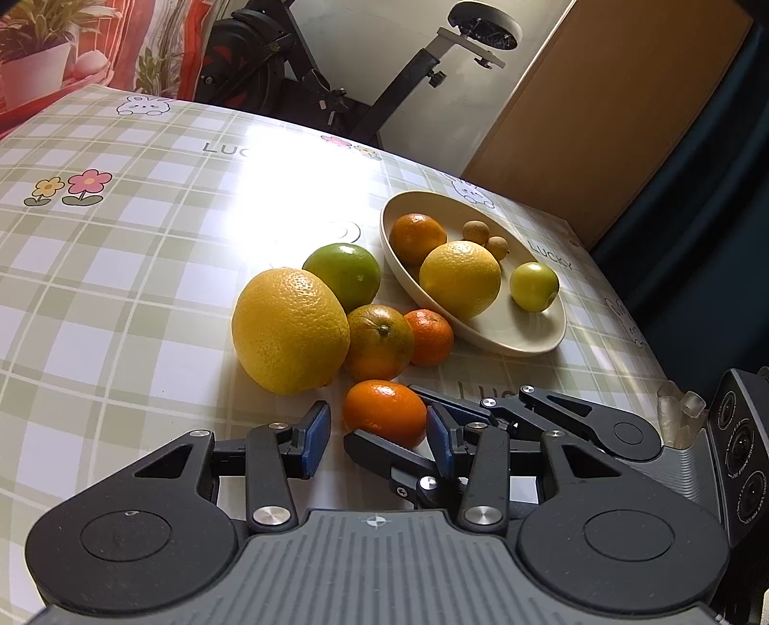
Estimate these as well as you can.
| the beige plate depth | 29 centimeters. |
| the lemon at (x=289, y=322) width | 5 centimeters. |
